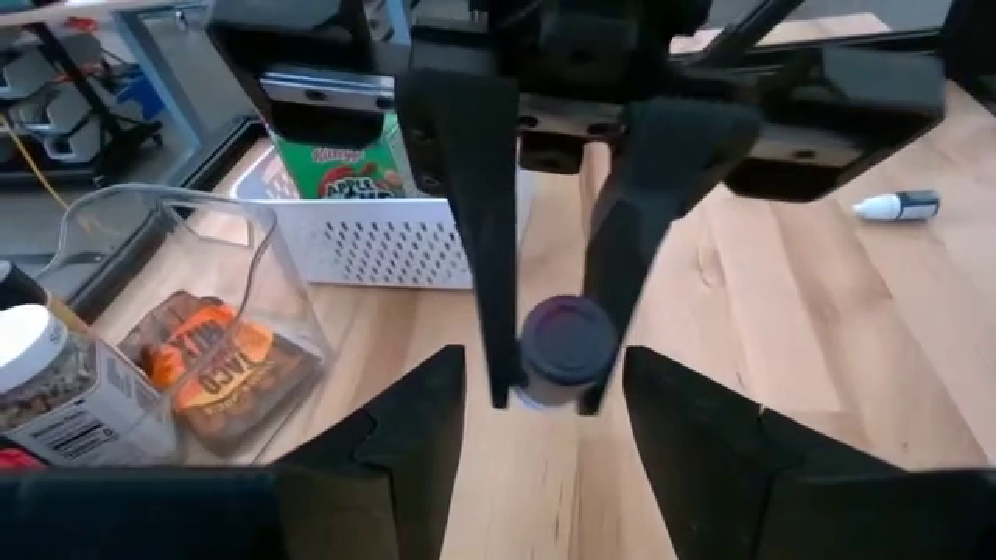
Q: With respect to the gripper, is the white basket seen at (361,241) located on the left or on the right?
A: left
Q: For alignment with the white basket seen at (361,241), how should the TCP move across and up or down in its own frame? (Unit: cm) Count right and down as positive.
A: [-10.4, 3.2]
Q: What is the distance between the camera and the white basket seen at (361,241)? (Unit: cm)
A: 33.3
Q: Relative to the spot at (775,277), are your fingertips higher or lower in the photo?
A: lower
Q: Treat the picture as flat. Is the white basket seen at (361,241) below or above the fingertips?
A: above
